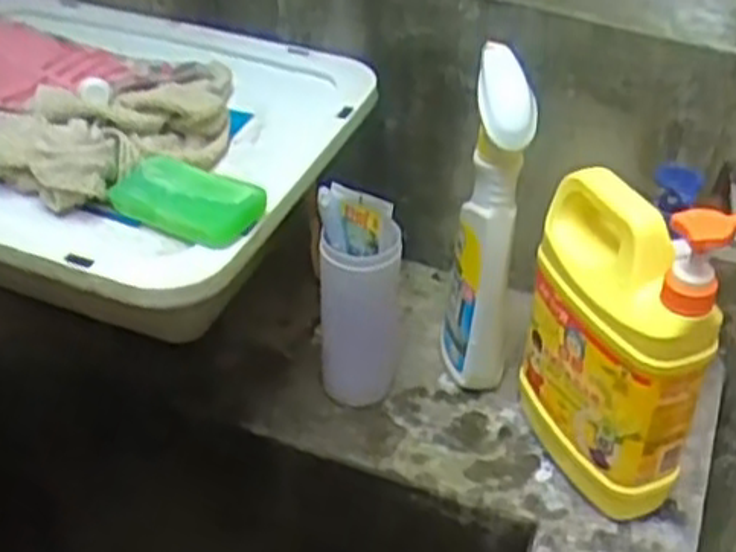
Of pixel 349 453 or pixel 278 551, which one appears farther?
pixel 278 551

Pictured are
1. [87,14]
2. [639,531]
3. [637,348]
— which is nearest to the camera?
[637,348]

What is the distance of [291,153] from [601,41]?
285 millimetres

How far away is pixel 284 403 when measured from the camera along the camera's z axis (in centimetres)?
80.0

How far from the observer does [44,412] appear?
2.837 feet

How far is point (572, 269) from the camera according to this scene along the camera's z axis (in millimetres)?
660

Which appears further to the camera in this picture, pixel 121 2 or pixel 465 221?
pixel 121 2

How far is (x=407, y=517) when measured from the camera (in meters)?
0.76

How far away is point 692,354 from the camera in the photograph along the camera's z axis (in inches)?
24.32

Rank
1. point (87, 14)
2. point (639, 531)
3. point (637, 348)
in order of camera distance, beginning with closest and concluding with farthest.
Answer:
1. point (637, 348)
2. point (639, 531)
3. point (87, 14)

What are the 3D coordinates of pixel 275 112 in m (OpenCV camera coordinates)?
(-0.082, -0.144, 0.868)

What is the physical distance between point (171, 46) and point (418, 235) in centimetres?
27.9

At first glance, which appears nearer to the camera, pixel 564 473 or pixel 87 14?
pixel 564 473

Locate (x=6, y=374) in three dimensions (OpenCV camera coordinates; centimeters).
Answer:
(-31.1, 8.5, 85.1)

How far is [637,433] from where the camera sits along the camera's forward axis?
657 mm

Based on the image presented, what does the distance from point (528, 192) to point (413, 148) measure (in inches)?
4.30

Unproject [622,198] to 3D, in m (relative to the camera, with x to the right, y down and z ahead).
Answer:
(0.166, -0.050, 0.648)

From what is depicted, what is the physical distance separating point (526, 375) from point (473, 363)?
0.149 ft

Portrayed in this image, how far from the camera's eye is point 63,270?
0.63m

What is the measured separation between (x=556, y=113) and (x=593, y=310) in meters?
0.22

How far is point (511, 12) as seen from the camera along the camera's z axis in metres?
0.78

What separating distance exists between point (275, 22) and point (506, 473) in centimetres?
43.8

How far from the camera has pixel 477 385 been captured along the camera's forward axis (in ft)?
2.67
